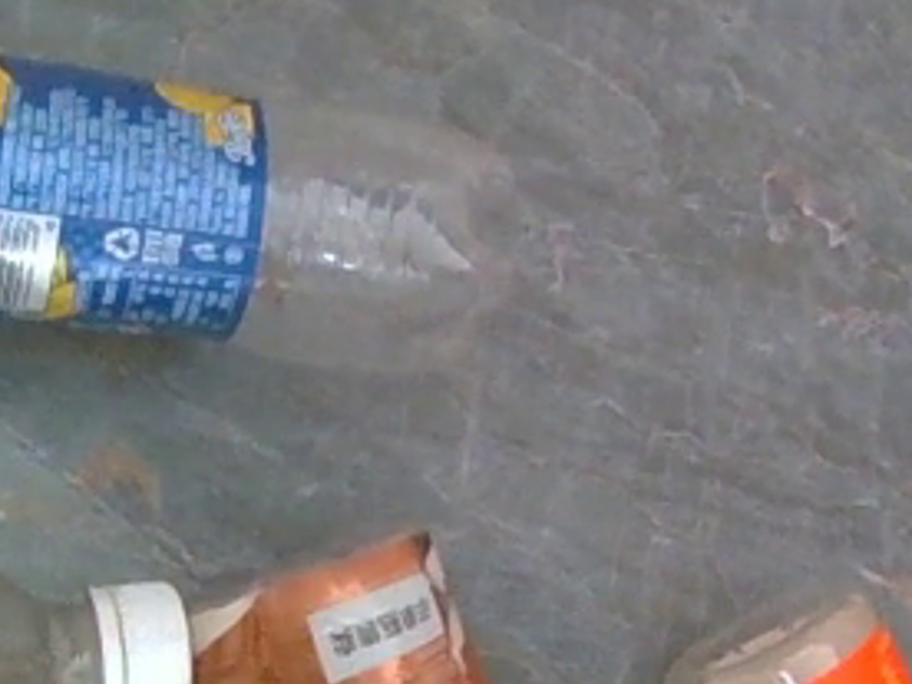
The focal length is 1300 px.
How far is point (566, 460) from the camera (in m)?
0.363
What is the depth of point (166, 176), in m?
0.270
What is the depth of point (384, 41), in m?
0.383
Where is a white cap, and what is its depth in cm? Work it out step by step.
Position in the image: (147, 662)
Opposite edges: (105, 665), (191, 659)
Size in pixels = √((191 − 105)² + (665 − 659)²) = 86 px
True size ≈ 1.5 cm
Depth = focal length × true size / size in pixels = 1300 × 1.5 / 86 = 22.7 cm
